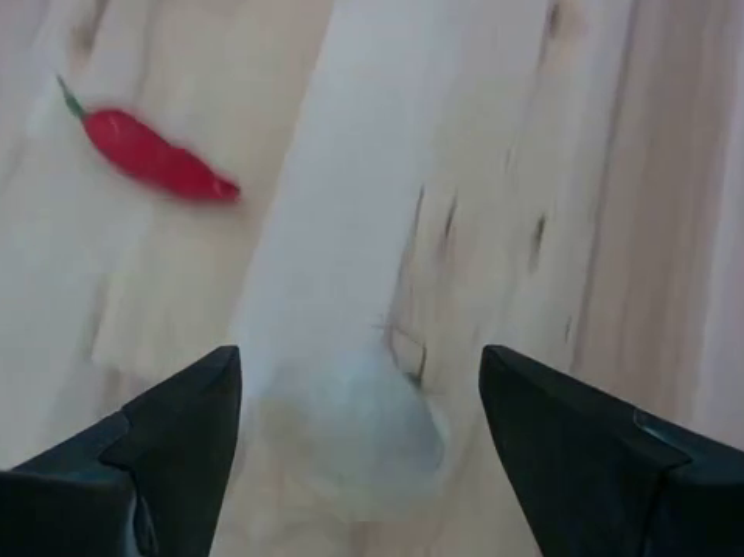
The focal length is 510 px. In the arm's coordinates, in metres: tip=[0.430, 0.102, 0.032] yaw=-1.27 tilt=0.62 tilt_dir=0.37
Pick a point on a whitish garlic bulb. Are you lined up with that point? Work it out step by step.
Whitish garlic bulb: pixel (359, 442)
Spot straight below the gripper: (360, 372)
Error right in the image ≈ -0.001 m
Error up in the image ≈ -0.016 m
Image right, in the arm's axes = (cos(yaw), sin(yaw)) = (cos(-1.27), sin(-1.27)) = (0.296, -0.955)
Image up, in the arm's axes = (-sin(yaw), cos(yaw)) = (0.955, 0.296)
Move = error right × image right + error up × image up = -0.001 × (0.296, -0.955) + (-0.016) × (0.955, 0.296) = (-0.016, -0.004) m
Goal = tip + move = (0.430, 0.102) + (-0.016, -0.004) = (0.414, 0.098) m
Length of the move = √((-0.016)² + (-0.004)²) = 0.016 m
Lined up (within 0.02 m)? 0.016 < 0.02, so yes
